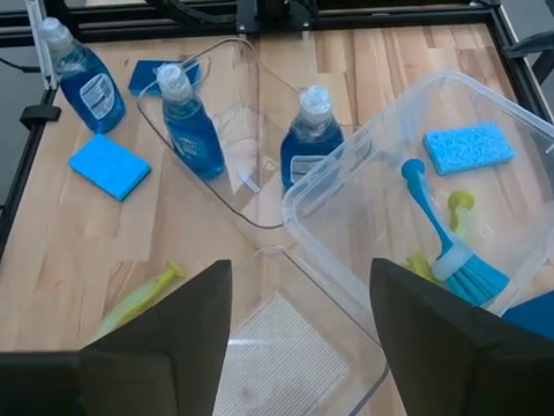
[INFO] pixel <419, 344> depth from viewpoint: 79mm
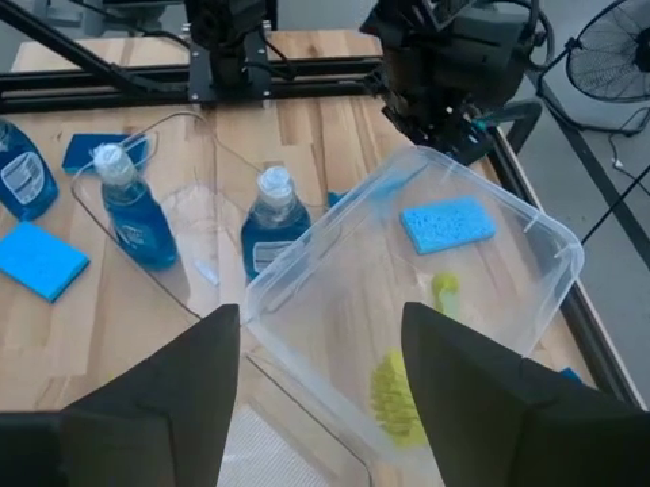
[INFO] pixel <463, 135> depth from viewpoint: 472mm
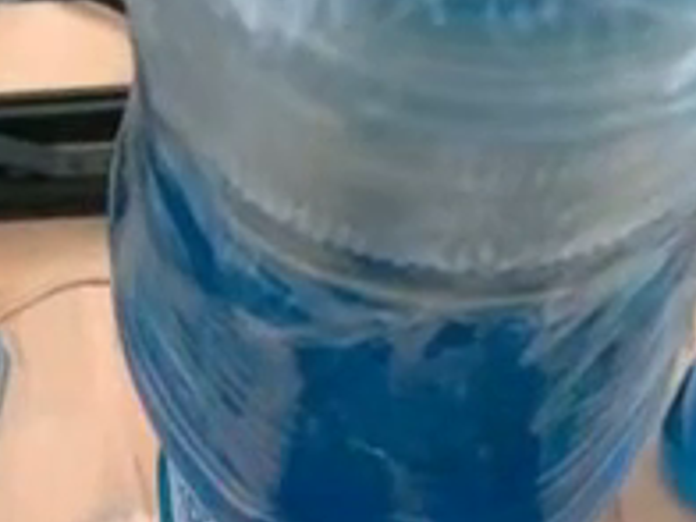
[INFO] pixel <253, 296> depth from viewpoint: 72mm
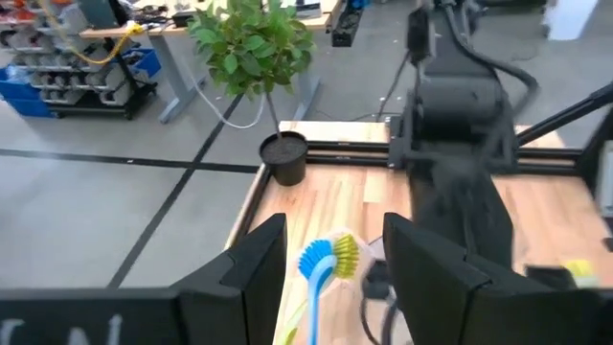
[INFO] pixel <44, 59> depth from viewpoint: 2553mm
